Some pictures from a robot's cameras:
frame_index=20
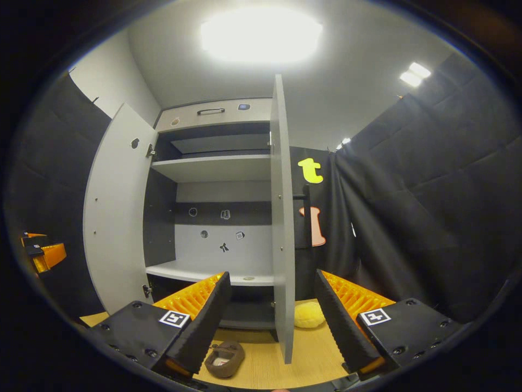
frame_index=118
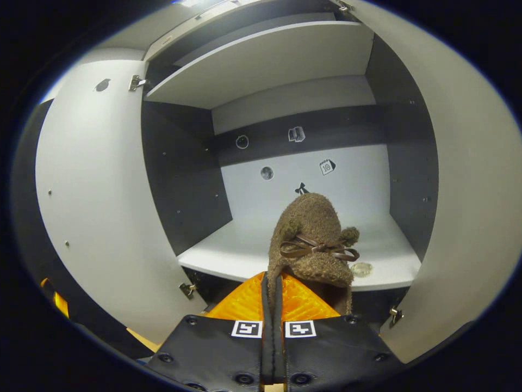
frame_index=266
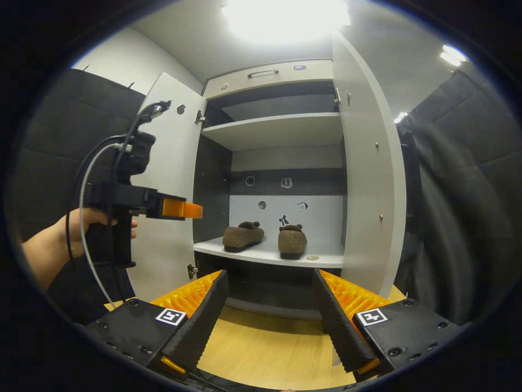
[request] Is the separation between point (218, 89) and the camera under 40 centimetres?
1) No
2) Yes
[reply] 1
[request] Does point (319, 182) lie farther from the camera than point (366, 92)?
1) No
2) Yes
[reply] 2
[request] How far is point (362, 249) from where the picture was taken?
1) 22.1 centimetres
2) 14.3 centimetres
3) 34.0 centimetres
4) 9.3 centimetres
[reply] 1
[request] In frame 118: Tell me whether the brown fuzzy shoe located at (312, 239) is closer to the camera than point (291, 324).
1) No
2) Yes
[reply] 1
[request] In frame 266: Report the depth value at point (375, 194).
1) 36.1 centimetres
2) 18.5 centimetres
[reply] 2
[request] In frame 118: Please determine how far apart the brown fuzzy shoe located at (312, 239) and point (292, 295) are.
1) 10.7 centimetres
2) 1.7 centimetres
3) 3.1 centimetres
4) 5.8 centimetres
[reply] 4
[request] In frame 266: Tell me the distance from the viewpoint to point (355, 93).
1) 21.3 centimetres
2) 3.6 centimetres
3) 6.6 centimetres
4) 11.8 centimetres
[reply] 1
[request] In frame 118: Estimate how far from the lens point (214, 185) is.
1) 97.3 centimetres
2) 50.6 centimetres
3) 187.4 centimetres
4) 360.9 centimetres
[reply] 2
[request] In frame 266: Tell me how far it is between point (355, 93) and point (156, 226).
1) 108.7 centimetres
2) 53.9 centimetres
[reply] 2
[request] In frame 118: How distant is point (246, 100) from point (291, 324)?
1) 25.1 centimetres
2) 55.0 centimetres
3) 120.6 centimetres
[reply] 2
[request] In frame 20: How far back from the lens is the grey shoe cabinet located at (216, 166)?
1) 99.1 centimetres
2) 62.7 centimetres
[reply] 2
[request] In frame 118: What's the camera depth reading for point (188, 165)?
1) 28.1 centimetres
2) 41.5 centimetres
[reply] 2
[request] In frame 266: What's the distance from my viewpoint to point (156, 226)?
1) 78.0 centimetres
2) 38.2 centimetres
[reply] 2
